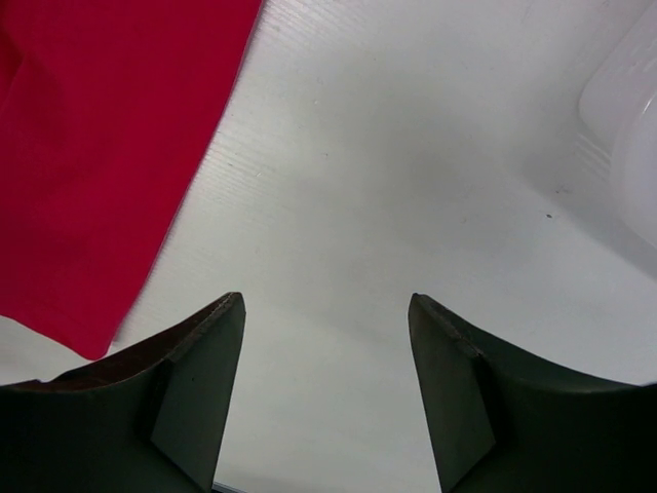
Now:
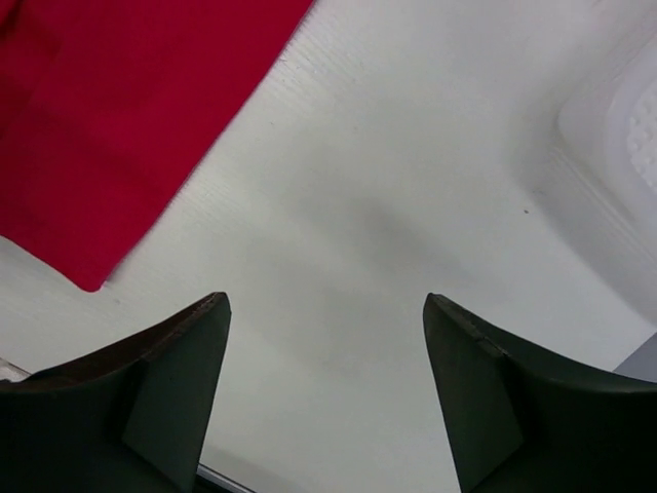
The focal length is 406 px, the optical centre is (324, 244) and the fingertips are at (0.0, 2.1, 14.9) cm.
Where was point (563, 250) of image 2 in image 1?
[600, 252]
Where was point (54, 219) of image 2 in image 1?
[42, 296]
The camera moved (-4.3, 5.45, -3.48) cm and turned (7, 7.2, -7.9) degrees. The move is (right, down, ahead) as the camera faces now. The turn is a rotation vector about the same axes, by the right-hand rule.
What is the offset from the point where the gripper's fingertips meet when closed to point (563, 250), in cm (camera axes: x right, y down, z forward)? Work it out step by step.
Same point in image 1: (600, 252)
Lens distortion: small
Without the rotation = (600, 252) rotated by (-7, -7.2, 7.9) degrees = (528, 332)
Parallax in y = 332 − 250 = 82 px
Pixels from centre = 332 − 244 = 88 px
Depth = (focal length × move down − pixels from centre × move ahead) ÷ parallax = (406 × 5.45 − 88 × (-3.48)) ÷ 82 = (2212.7 − (-306.24)) ÷ 82 = 2518.94 ÷ 82 = 30.7 cm
Right of the camera = (x − centre x) × depth ÷ focal length = (563 − 324) × 30.7 ÷ 406 = 18.1 cm
Down from the camera = (y − centre y) × depth ÷ focal length = (250 − 244) × 30.7 ÷ 406 = 0.5 cm
Offset = (right, down, depth) − fingertips = (18.1, 0.5, 30.7) − (0.0, 2.1, 14.9) = (18.1, -1.6, 15.8) cm
Between the fingers? no
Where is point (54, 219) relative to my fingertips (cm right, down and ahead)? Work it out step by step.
Same point in image 1: (42, 296)
Lens distortion: small
Without the rotation = (42, 296) rotated by (-7, -7.2, 7.9) degrees = (-57, 307)
Parallax in x = -57 − 54 = -111 px
Pixels from centre = -57 − 324 = -381 px
Depth = (focal length × move right − pixels from centre × move ahead) ÷ parallax = (406 × (-4.3) − (-381) × (-3.48)) ÷ (-111) = (-1745.8 − 1325.88) ÷ (-111) = -3071.68 ÷ (-111) = 27.7 cm
Right of the camera ≈ -18.7 cm
Down from the camera ≈ -1.8 cm
Offset = (right, down, depth) − fingertips = (-18.7, -1.8, 27.7) − (0.0, 2.1, 14.9) = (-18.7, -3.9, 12.8) cm
Between the fingers? no
